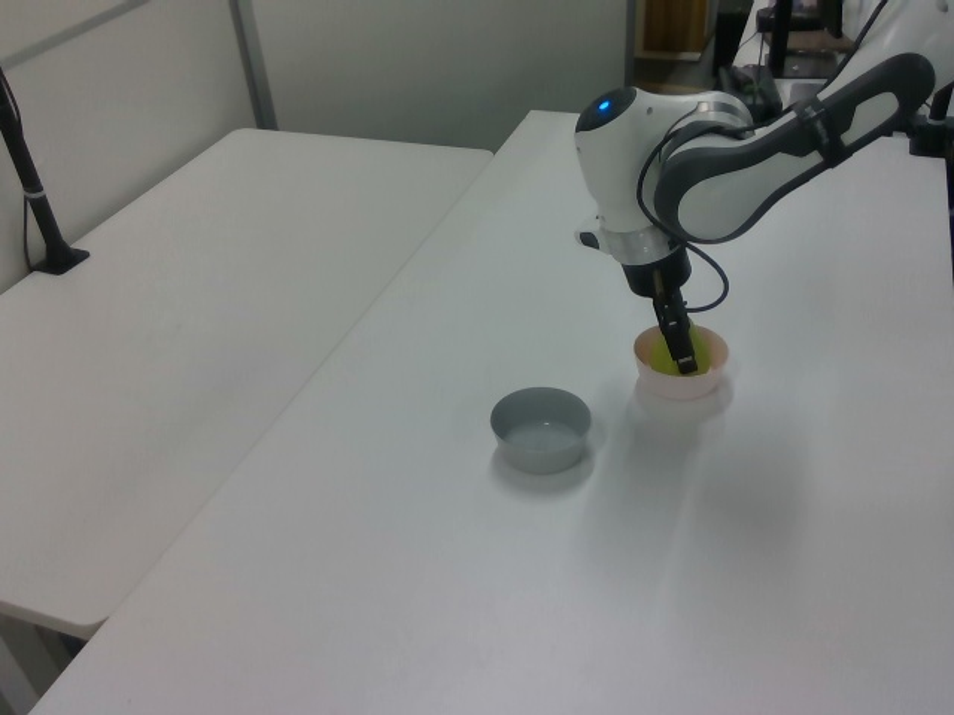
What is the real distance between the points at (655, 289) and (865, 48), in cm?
33.4
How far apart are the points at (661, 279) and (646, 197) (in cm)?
10.9
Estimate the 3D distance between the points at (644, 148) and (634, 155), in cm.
1.4
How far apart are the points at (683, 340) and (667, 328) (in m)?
0.026
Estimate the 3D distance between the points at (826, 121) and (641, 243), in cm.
24.0
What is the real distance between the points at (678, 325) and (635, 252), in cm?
10.1
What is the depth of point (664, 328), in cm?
102.4
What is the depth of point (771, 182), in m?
0.827
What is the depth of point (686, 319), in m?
1.061
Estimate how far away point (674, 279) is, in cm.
102.1
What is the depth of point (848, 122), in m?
0.792
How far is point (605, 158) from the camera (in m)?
0.918
